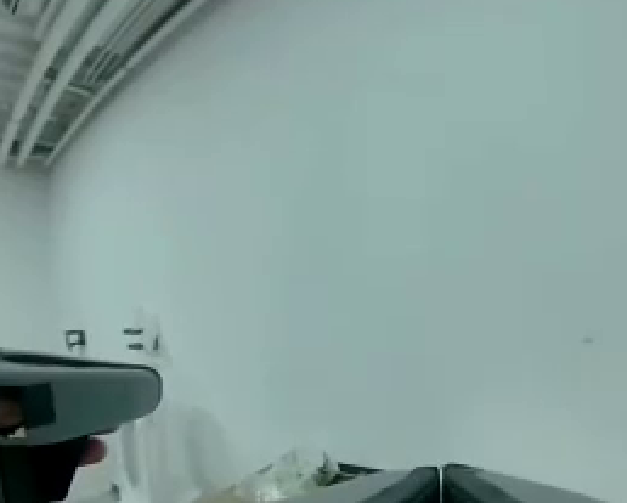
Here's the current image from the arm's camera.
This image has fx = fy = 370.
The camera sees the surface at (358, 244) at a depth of 970 millimeters.
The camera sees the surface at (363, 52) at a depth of 1017 millimeters.
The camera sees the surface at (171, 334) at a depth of 1598 millimeters.
